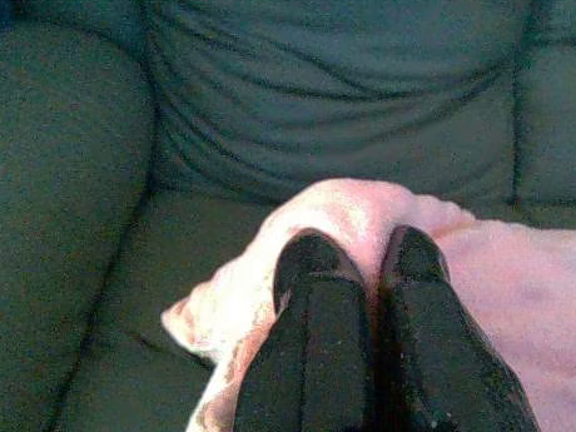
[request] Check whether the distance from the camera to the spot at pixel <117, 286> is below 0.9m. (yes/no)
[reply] Yes
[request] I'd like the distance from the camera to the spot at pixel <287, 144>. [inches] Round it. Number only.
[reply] 24
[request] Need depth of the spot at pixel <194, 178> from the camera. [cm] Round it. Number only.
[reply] 64
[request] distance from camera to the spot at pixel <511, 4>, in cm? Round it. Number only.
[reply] 64
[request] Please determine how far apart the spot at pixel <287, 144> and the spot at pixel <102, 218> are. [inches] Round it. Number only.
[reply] 9
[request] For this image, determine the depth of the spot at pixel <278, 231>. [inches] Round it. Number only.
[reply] 5
